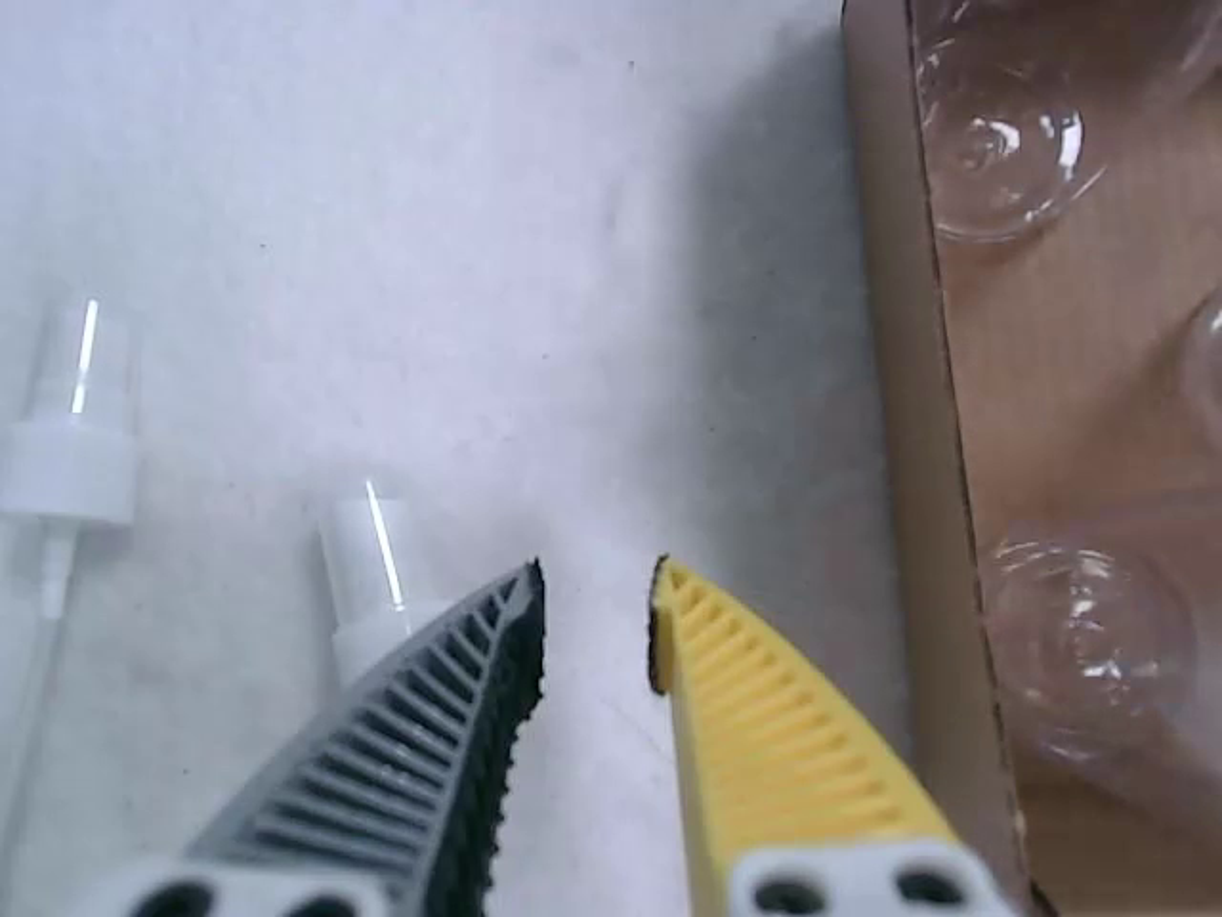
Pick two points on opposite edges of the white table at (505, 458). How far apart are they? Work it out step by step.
Physical span: about 14.6 cm
Edge pixels: (142, 458), (881, 458)
Apparent span = 881 - 142 = 739 px
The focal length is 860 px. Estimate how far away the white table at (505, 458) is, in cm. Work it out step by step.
Distance from the camera = focal length * physical span / apparent span = 860 * 14.6 / 739 = 17.0 cm
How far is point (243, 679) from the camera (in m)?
0.165
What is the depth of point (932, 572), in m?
0.129
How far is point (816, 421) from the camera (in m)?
0.164
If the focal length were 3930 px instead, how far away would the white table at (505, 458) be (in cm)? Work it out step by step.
Distance from the camera = focal length * physical span / apparent span = 3930 * 14.6 / 739 = 77.6 cm
